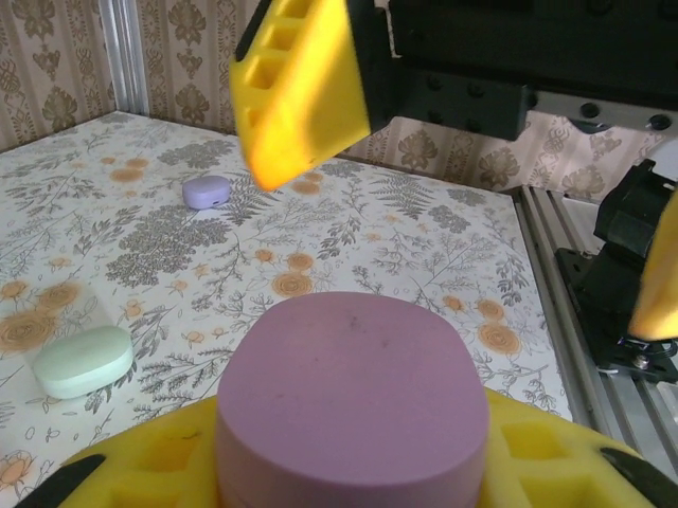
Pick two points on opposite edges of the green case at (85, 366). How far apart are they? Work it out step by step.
Physical span ≈ 4.2 cm
Opposite edges: (75, 334), (94, 391)
Span in pixels = √((94 − 75)² + (391 − 334)²) = 60 px
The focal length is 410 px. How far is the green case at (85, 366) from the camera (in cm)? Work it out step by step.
Distance from the camera = focal length × physical span ÷ span in pixels = 410 × 4.2 ÷ 60 = 28.7 cm
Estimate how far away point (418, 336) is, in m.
0.074
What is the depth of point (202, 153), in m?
0.633
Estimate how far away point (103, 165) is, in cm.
55.9
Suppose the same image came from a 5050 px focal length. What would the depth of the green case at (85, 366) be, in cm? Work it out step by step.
Distance from the camera = focal length × physical span ÷ span in pixels = 5050 × 4.2 ÷ 60 = 353.5 cm
